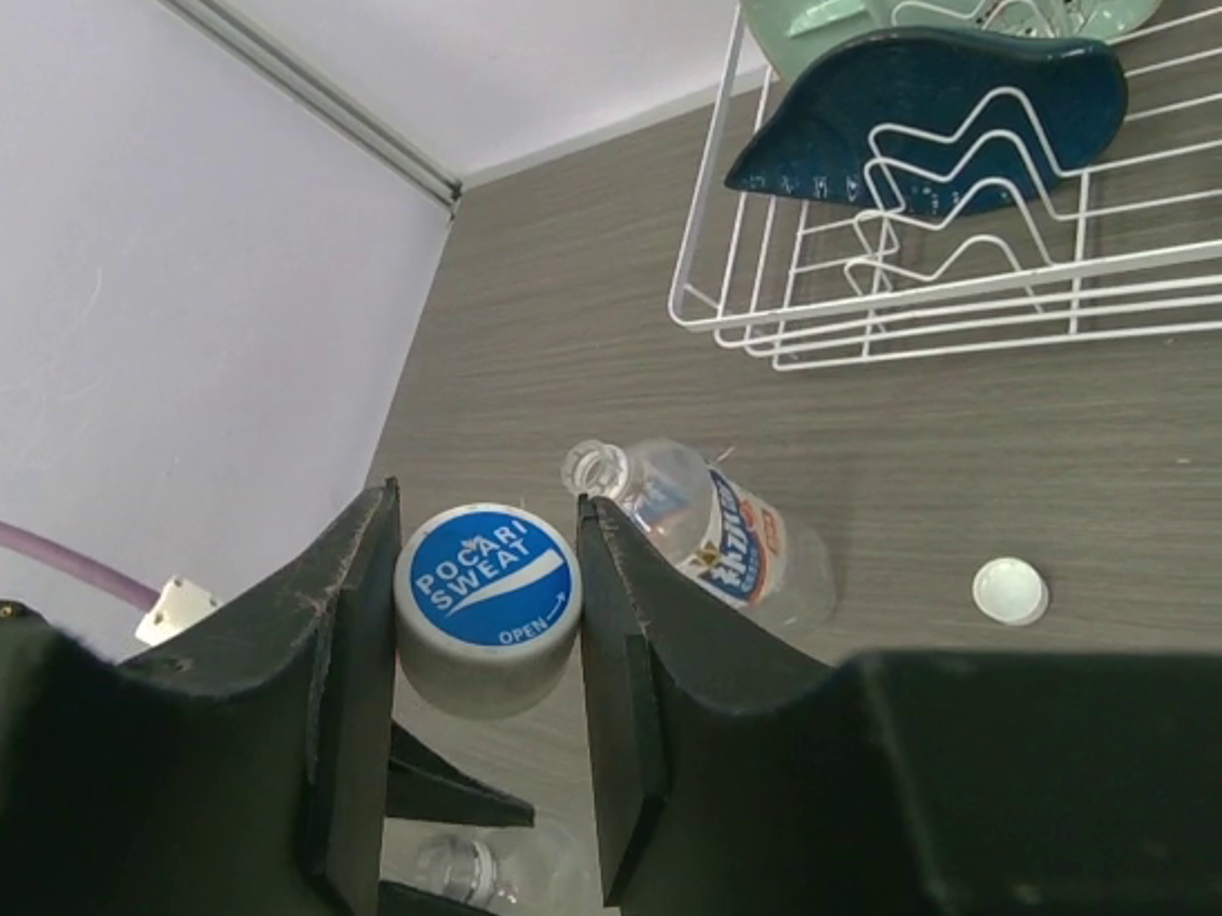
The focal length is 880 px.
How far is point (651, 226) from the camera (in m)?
0.74
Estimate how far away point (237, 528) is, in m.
0.88
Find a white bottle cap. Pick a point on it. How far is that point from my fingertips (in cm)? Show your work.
Where the fingertips would meet: at (493, 518), depth ≈ 14.9 cm
White bottle cap: at (490, 579), depth ≈ 12.9 cm
Ahead = object depth - fingertip depth = 12.9 - 14.9 = -2.0 cm
Right of the fingertips ≈ 0.0 cm
Down from the fingertips ≈ 0.7 cm
Total distance = sqrt(ahead^2 + right^2 + down^2) = sqrt((-2.0)^2 + 0.0^2 + 0.7^2) = 2.1 cm
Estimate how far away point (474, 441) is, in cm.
79.3
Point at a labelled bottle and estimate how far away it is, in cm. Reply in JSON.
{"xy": [762, 564], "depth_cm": 44.0}
